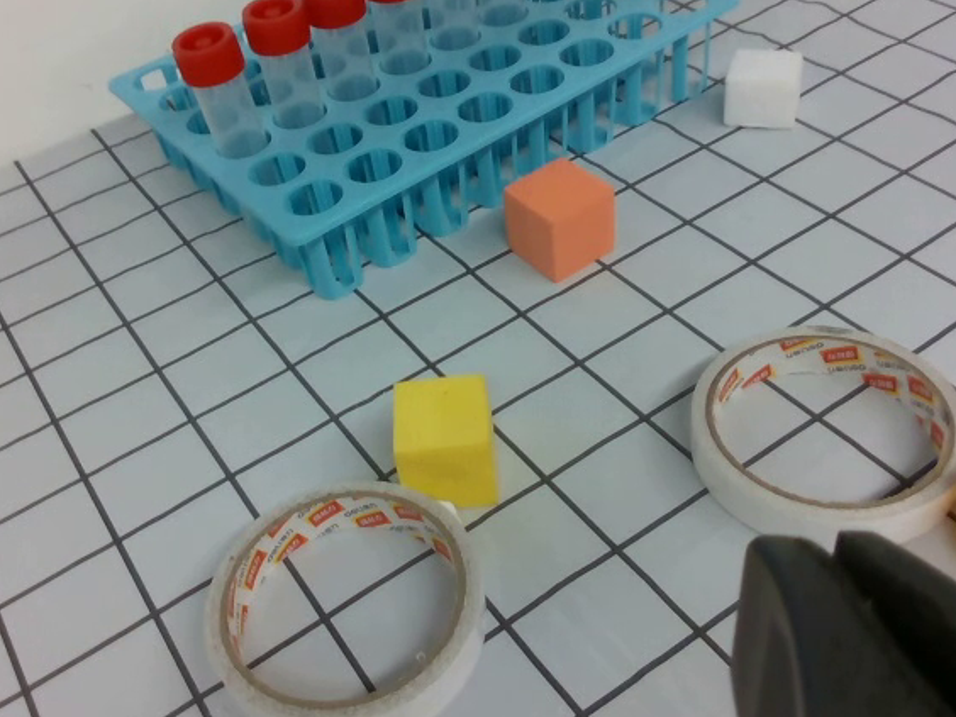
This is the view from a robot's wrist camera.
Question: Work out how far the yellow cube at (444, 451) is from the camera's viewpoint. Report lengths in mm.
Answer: ~355 mm

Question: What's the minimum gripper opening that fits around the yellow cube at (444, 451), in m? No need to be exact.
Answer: ~0.03 m

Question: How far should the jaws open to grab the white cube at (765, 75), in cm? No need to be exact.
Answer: ~3 cm

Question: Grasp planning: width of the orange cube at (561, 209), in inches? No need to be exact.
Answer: ~2 in

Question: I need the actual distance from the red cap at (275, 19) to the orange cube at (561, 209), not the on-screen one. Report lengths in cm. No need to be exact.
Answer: ~15 cm

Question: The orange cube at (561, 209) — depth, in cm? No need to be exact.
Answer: ~45 cm

